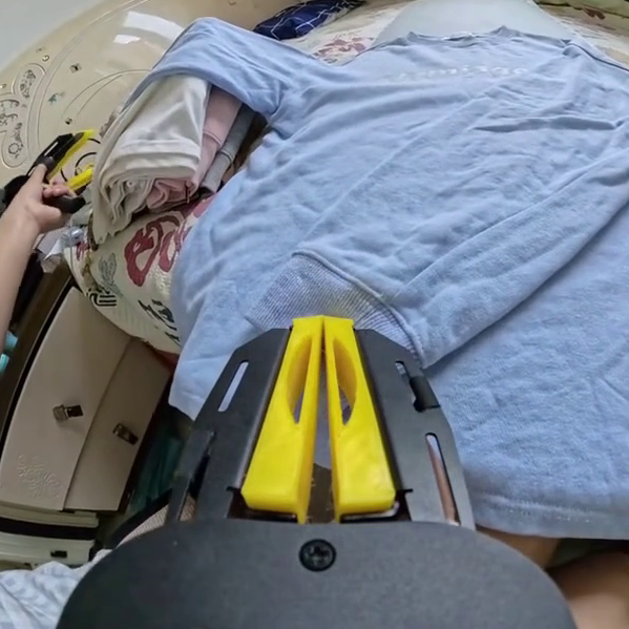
[request] Which has the lower depth value, the point at [99, 454] or the point at [263, 453]? Use a full sentence.
[reply] Out of the point at [99, 454] and the point at [263, 453], closest to the camera is the point at [263, 453].
[request] Has the point at [457, 388] got more than 32 cm of space between it and the camera? True or false?
[reply] false
[request] how far away is the point at [238, 77] from the camera in this shot
Use a full sentence.
[reply] Looking through the camera, the point at [238, 77] is about 36.2 cm away.
[request] What distance is the point at [292, 191] from the camera at? Use a full sentence.
[reply] The camera sees the point at [292, 191] at a depth of 29.8 cm.
[request] Depth reading at the point at [196, 336]? Use a full sentence.
[reply] The photo places the point at [196, 336] at a depth of 24.8 cm.
